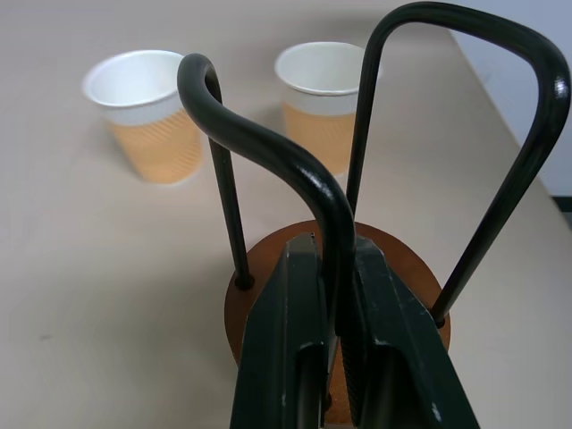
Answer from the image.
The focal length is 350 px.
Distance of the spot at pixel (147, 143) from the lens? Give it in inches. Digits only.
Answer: 9.8
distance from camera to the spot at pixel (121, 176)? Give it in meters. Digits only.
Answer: 0.297
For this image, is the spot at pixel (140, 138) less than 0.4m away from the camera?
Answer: Yep.
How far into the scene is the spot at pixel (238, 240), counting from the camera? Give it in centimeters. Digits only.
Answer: 14.4
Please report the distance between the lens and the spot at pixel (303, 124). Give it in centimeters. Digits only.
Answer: 25.3
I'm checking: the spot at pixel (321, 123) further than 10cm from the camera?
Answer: Yep.
